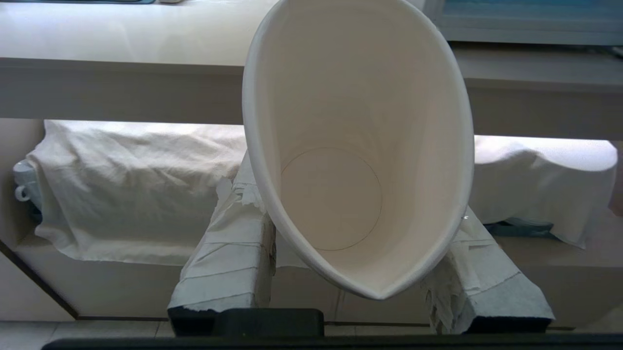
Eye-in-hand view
> What distance separates the surface at (x=57, y=265) from the camera, in centimetres?
approx. 82.4 centimeters
> In this picture, how far from the camera is the surface at (x=477, y=72), in centimetres?
approx. 46.9 centimeters
> How far off is the surface at (x=569, y=183) from whoever took this picture, in centimetres?
approx. 72.6 centimeters
> Which is at less depth: the surface at (x=235, y=58) or the surface at (x=515, y=158)?
the surface at (x=235, y=58)
